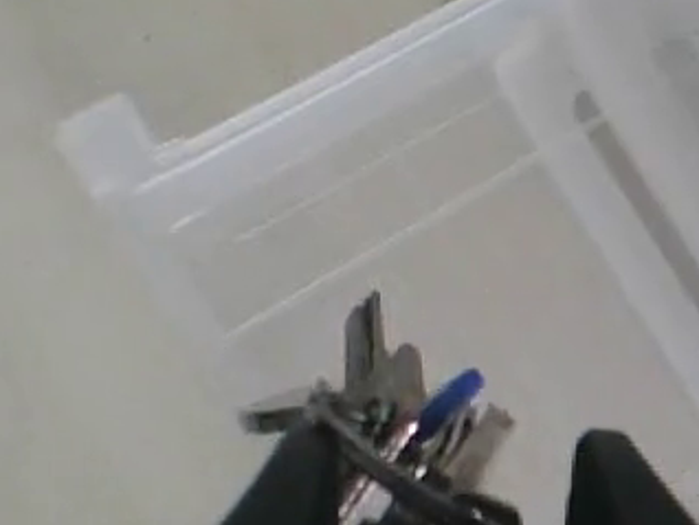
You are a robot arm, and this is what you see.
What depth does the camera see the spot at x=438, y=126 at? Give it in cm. It's about 43 centimetres away.
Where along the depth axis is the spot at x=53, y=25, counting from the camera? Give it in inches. It's 16 inches away.
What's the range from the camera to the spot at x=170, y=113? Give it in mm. Looks like 418 millimetres.
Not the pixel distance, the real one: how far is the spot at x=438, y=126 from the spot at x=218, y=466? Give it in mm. They're about 155 millimetres apart.
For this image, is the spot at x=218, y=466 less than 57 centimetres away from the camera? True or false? true
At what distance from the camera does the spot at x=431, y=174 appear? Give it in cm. Approximately 43 centimetres.
